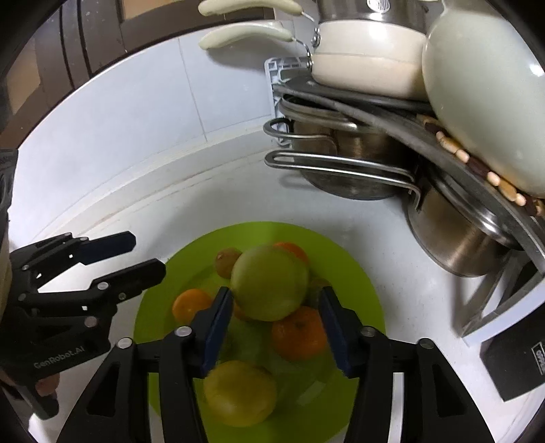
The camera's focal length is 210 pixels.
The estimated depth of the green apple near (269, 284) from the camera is 11.2 cm.
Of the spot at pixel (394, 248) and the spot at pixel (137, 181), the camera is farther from the spot at pixel (137, 181).
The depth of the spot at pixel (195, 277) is 19.6 cm.
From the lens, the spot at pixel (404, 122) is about 12.6 cm away.
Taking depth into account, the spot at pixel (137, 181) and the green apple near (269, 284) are 32.6 cm apart.
